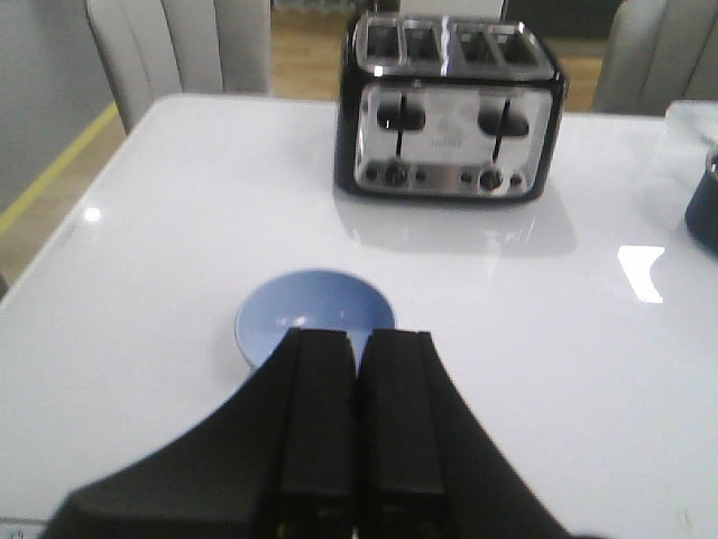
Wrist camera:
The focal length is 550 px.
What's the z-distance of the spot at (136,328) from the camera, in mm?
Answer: I'd say 519 mm.
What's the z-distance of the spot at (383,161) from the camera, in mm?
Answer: I'd say 656 mm.
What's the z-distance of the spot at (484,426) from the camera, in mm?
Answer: I'd say 452 mm.
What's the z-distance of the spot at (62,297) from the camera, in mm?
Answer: I'd say 548 mm.
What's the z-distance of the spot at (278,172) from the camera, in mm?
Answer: I'd say 741 mm.
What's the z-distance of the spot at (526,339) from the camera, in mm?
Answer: I'd say 524 mm.
